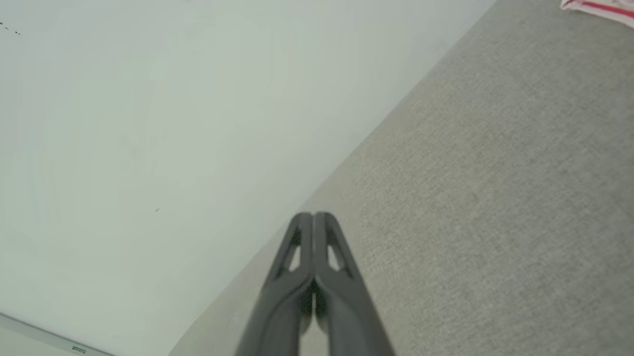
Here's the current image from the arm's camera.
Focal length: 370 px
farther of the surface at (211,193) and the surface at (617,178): The surface at (211,193)
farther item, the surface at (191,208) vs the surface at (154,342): The surface at (154,342)
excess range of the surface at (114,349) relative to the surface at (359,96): 41.8 centimeters
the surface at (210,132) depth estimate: 67.9 centimeters
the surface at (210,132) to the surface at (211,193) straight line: 13.5 centimeters
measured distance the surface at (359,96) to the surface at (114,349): 103.5 centimeters
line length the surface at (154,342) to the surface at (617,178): 115.4 centimeters
